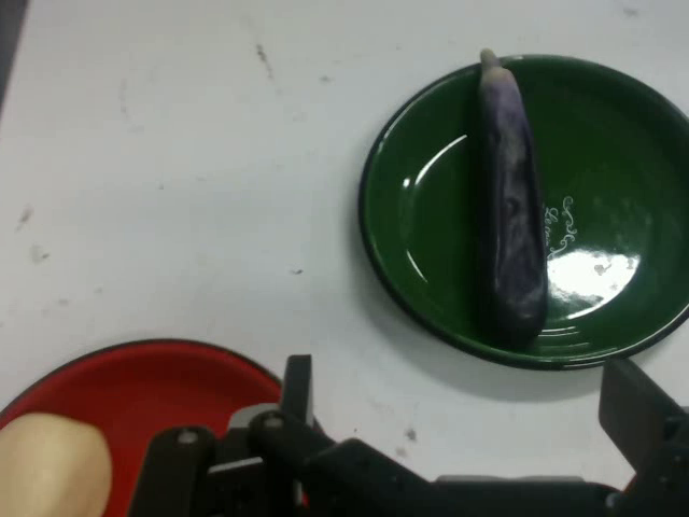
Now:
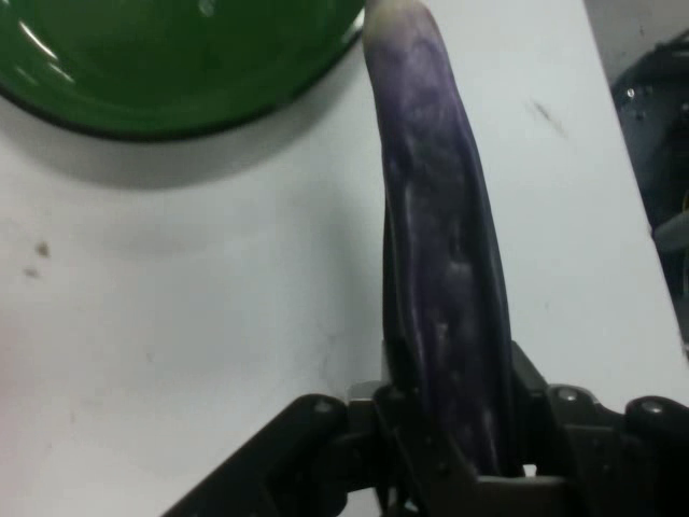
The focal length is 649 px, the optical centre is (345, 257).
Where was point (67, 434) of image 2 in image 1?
out of view
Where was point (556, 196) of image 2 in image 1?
out of view
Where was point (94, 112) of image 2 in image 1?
[469, 336]
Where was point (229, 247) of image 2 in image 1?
[564, 461]
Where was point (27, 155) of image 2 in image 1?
[403, 358]
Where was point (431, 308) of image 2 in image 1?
out of view
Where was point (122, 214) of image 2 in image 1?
[475, 417]
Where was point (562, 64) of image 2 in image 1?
out of view
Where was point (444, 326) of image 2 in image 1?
out of view
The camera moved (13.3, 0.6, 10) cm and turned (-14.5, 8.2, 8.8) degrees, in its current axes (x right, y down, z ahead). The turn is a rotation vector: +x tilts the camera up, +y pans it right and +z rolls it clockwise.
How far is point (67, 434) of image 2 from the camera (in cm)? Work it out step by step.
Same point in image 1: out of view, so can't triangulate
Depth by eye ≈ 29.2 cm
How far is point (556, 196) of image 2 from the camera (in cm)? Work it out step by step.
Same point in image 1: out of view, so can't triangulate
Depth by eye ≈ 30.5 cm
